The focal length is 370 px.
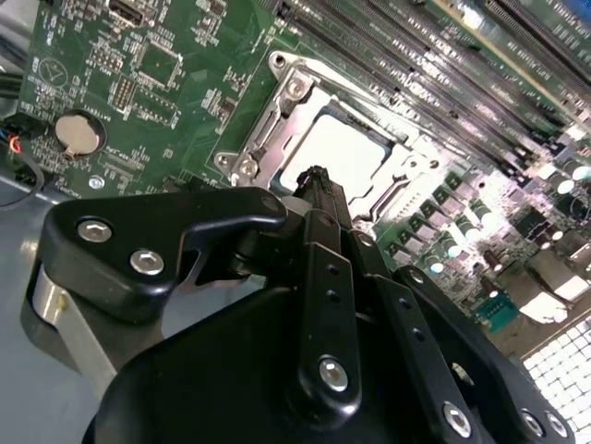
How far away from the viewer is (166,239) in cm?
8.2

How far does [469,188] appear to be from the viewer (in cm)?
19.4

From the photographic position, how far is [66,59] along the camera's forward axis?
0.163 meters

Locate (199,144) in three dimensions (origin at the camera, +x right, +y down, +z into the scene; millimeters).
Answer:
(-48, -38, 185)

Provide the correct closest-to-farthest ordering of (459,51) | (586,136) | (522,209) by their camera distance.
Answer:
(459,51)
(586,136)
(522,209)

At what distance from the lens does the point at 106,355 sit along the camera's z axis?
65 mm

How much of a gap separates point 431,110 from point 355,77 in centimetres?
4.1

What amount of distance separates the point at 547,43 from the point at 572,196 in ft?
0.303

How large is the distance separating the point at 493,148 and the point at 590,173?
2.39 inches

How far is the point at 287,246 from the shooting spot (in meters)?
0.114

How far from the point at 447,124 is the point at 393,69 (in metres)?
0.040

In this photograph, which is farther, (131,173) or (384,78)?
(131,173)

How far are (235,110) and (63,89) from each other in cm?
8.1

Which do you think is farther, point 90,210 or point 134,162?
point 134,162

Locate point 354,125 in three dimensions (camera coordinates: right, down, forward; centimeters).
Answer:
(2.9, -4.5, 17.6)

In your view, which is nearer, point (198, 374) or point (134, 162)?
point (198, 374)

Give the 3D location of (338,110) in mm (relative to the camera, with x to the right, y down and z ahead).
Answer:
(21, -51, 173)

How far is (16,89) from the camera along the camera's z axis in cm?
17.9

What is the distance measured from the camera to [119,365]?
0.212ft

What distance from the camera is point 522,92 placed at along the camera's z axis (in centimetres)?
17.2

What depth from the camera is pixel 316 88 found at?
6.48 inches

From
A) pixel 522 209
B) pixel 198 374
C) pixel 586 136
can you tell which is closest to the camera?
pixel 198 374

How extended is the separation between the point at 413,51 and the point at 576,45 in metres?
0.075
